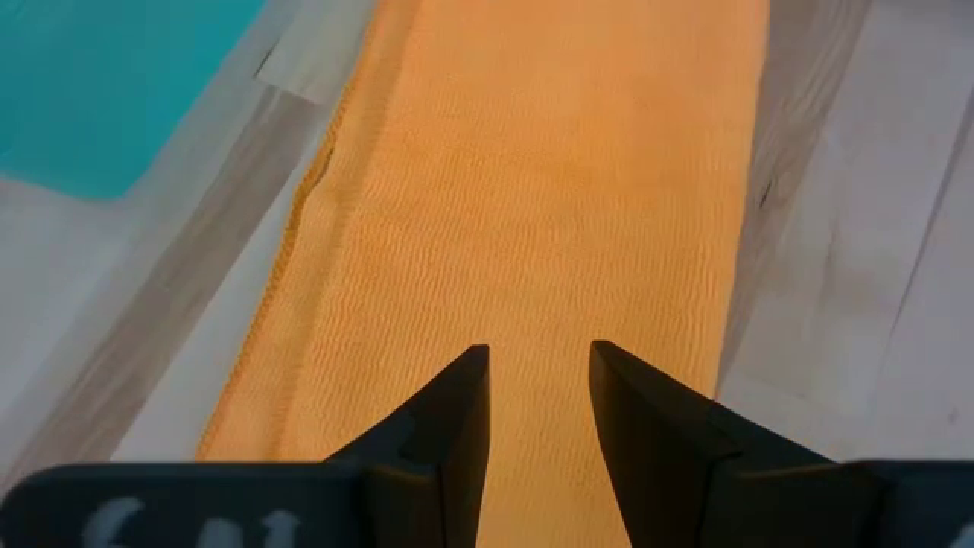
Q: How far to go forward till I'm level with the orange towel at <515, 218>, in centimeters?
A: 8.5
